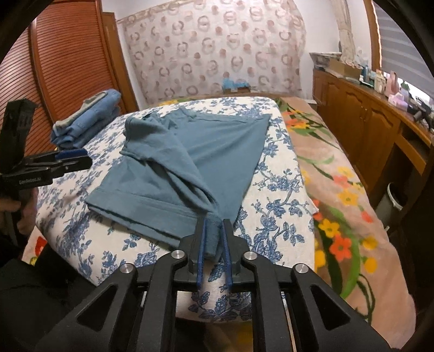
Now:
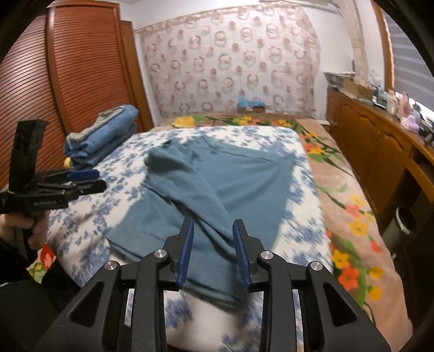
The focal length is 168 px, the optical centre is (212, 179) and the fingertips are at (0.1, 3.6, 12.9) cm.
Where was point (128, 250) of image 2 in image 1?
[103, 208]
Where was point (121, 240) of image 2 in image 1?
[98, 201]
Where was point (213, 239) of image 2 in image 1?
[180, 189]
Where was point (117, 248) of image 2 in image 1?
[94, 209]
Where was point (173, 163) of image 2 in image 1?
[148, 129]
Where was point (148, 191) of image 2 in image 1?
[126, 157]
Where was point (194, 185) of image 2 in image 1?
[166, 143]
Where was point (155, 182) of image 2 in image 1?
[132, 148]
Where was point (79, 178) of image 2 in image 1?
[65, 157]
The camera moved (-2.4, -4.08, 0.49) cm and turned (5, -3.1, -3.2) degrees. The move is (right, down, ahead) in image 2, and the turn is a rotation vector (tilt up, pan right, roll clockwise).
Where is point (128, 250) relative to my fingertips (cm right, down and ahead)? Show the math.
Same point in image 1: (103, 208)
Lens distortion: too large to triangulate
Depth ≈ 16.7 cm
Right of the camera ≈ -10.0 cm
Down from the camera ≈ 8.3 cm
Offset = (right, down, depth) - fingertips = (-10.0, 8.3, 16.7) - (0.1, 3.6, 12.9) = (-10.1, 4.7, 3.8) cm
Between the fingers? no
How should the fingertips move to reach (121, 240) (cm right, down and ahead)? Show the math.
Same point in image 1: (98, 201)
Lens distortion: too large to triangulate
Depth ≈ 17.8 cm
Right of the camera ≈ -11.4 cm
Down from the camera ≈ 7.7 cm
Offset = (right, down, depth) - fingertips = (-11.4, 7.7, 17.8) - (0.1, 3.6, 12.9) = (-11.5, 4.1, 4.9) cm
Between the fingers? no
